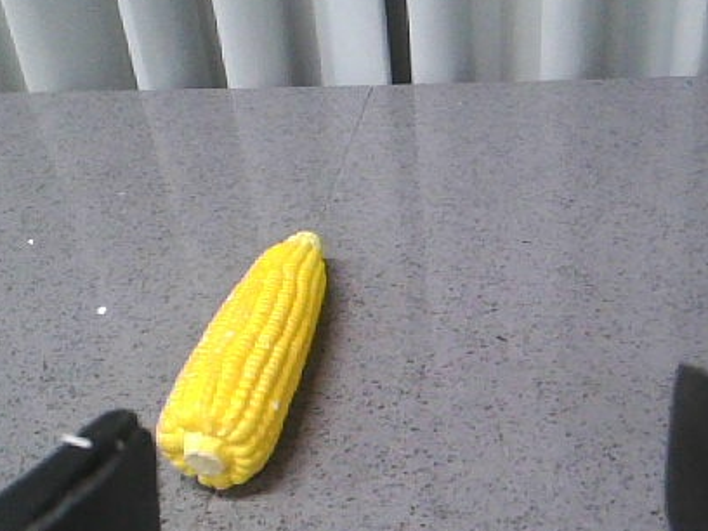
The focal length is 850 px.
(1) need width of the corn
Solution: ~48 millimetres
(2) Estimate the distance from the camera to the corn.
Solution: ~351 millimetres
